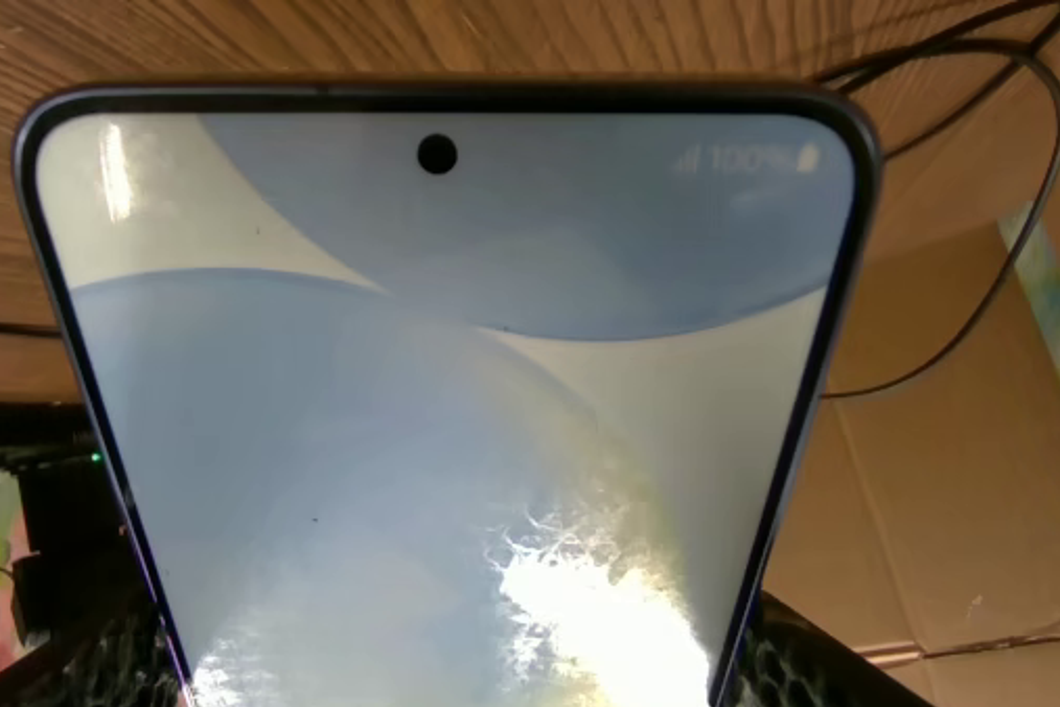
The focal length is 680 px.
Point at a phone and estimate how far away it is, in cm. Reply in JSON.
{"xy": [450, 304], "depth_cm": 6.7}
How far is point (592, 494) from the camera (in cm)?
7.8
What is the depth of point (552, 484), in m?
0.077
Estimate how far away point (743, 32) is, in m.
0.228
